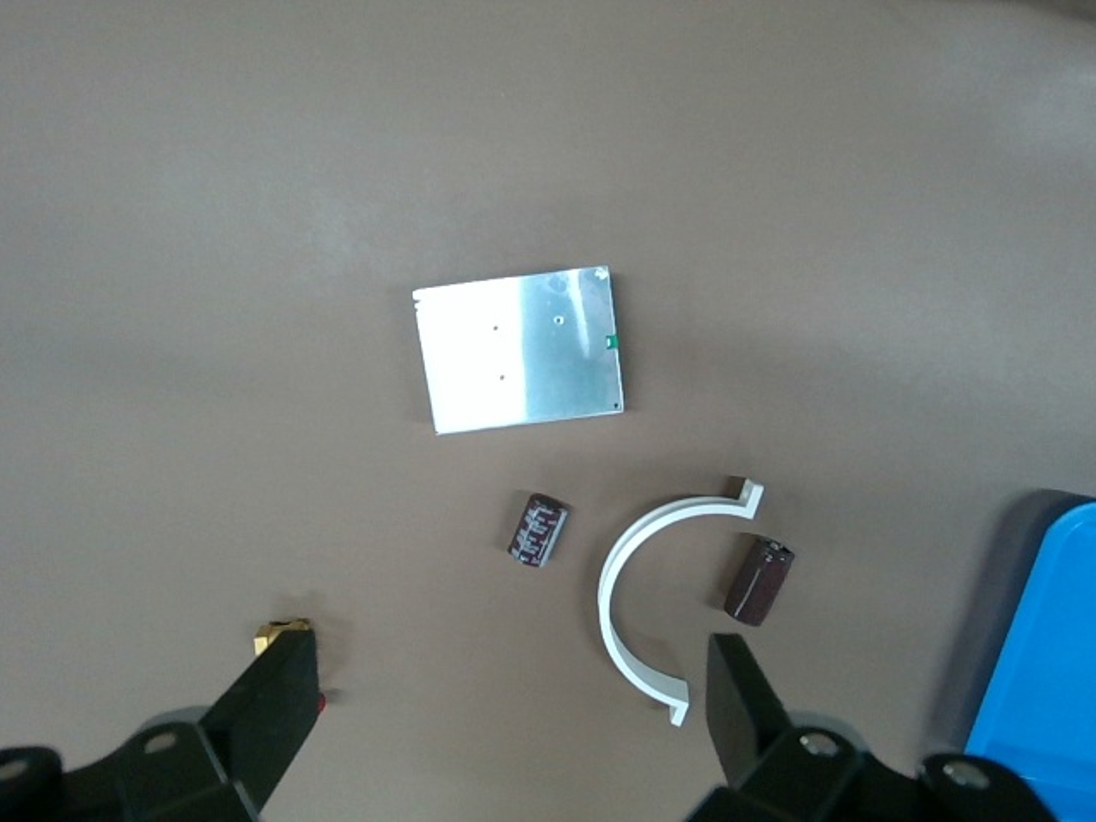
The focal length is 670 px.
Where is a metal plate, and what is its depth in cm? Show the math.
Location: (519, 350)
Edge pixels: (425, 362), (615, 338)
Apparent span = sqrt((615 - 425)^2 + (362 - 338)^2) = 192 px
True span ≈ 12.8 cm
Depth = focal length * true span / apparent span = 670 * 12.8 / 192 = 44.7 cm
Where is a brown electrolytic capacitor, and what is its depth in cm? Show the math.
Location: (759, 581)
Edge pixels: (738, 620), (777, 544)
Apparent span = sqrt((777 - 738)^2 + (620 - 544)^2) = 85 px
True span ≈ 6.3 cm
Depth = focal length * true span / apparent span = 670 * 6.3 / 85 = 49.7 cm
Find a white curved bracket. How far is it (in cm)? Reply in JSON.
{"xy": [672, 692], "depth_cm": 50.8}
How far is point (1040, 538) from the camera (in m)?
0.501
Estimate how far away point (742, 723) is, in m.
0.120
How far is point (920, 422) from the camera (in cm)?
48.6
